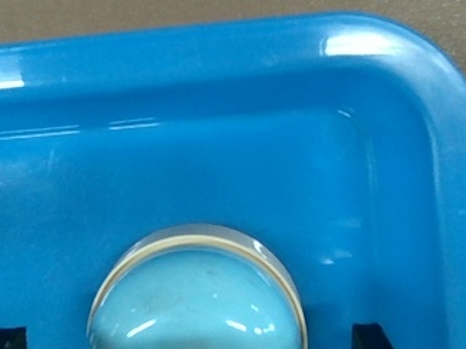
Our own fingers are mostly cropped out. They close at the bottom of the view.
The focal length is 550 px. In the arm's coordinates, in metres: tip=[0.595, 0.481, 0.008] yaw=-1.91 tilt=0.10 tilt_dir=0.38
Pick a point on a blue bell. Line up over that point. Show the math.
Blue bell: pixel (195, 345)
Going straight down, the gripper lands at: (189, 335)
Gap right in the picture ~ 0.006 m
Gap up in the picture ~ 0.011 m
Picture right, in the arm's axes = (cos(yaw), sin(yaw)) = (cos(-1.91), sin(-1.91)) = (-0.333, -0.943)
Picture up, in the arm's axes = (-sin(yaw), cos(yaw)) = (0.943, -0.333)
Move = gap right * picture right + gap up * picture up = 0.006 * (-0.333, -0.943) + 0.011 * (0.943, -0.333) = (0.008, -0.009) m
New position = tip + move = (0.595, 0.481) + (0.008, -0.009) = (0.603, 0.472) m
Length of the move = sqrt(0.008**2 + (-0.009)**2) = 0.012 m
Lined up before moving (within 0.02 m)? 0.012 < 0.02, so yes
